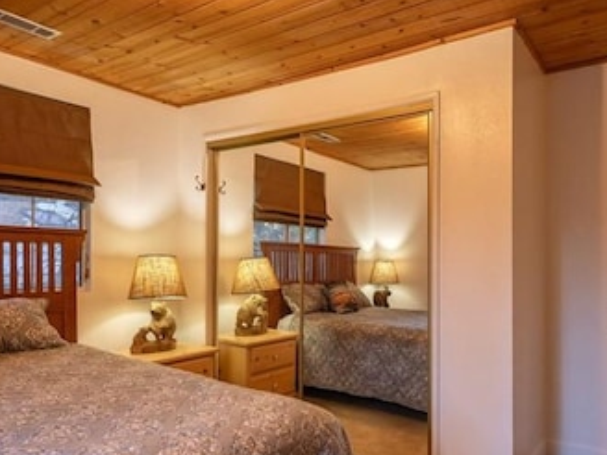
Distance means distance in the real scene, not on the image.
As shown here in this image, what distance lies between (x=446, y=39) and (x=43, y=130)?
2.46 meters

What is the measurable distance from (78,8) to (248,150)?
1.30 meters

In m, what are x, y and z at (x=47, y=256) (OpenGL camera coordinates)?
(-1.49, -0.19, -3.03)

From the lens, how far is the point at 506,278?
218 centimetres

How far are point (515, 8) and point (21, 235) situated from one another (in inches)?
115

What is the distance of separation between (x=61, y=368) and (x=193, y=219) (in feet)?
5.78

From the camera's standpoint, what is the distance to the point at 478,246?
2286 millimetres

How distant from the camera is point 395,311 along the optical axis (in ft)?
9.05

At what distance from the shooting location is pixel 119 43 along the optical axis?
289 cm

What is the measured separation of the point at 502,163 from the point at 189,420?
180 centimetres

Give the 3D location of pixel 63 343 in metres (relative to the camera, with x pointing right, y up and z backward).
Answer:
(-1.25, -0.63, -2.66)

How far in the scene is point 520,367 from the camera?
225 cm

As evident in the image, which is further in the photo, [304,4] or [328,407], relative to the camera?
[328,407]

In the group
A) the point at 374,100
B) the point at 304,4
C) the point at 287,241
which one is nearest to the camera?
the point at 304,4

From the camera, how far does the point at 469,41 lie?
7.85 ft

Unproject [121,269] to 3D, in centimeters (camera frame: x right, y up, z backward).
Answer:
(-124, -31, -347)

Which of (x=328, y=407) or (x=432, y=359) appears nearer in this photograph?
(x=432, y=359)

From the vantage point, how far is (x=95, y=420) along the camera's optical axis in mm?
1503

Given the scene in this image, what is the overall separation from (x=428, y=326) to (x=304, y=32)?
1.72m

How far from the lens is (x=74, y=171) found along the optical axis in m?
3.24

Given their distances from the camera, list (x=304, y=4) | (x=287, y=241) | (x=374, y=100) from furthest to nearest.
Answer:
1. (x=287, y=241)
2. (x=374, y=100)
3. (x=304, y=4)

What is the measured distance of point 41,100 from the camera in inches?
125

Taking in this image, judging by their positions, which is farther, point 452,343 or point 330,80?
point 330,80
